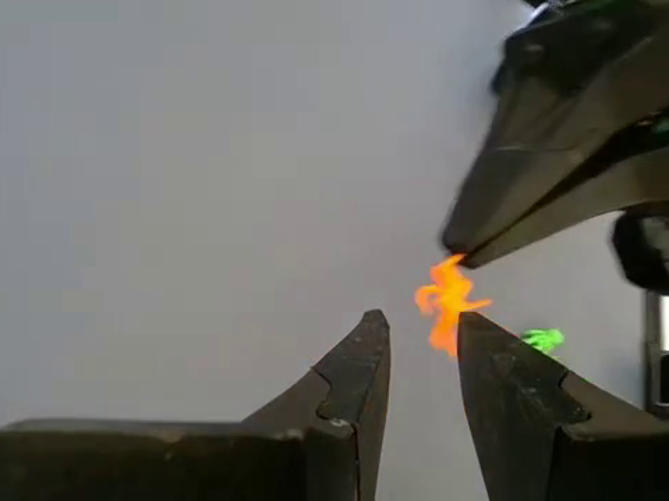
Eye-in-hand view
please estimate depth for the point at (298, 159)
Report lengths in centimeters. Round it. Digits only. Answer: 31
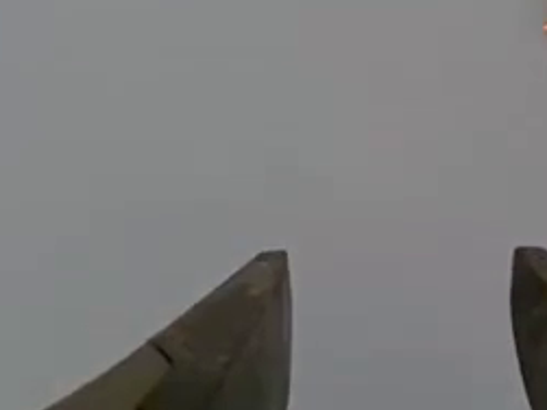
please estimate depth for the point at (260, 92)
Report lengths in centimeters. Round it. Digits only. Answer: 23
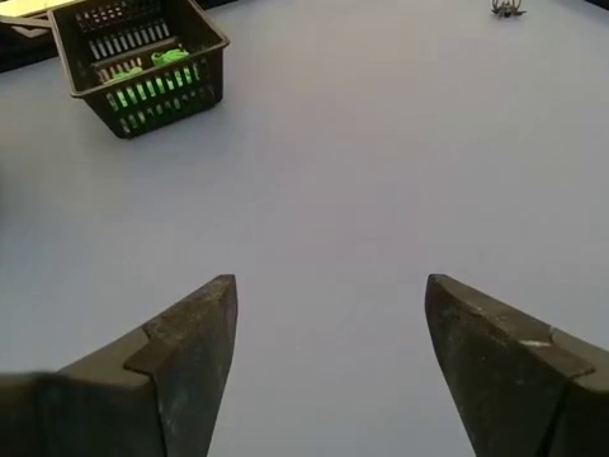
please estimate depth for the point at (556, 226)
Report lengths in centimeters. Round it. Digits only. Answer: 23
